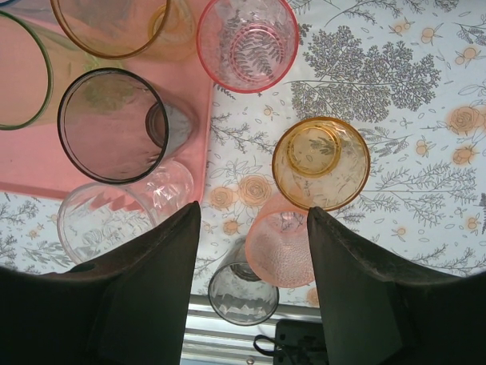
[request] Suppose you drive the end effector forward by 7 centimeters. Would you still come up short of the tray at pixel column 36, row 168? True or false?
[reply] True
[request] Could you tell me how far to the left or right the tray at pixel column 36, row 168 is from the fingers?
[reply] 27.6 centimeters to the left
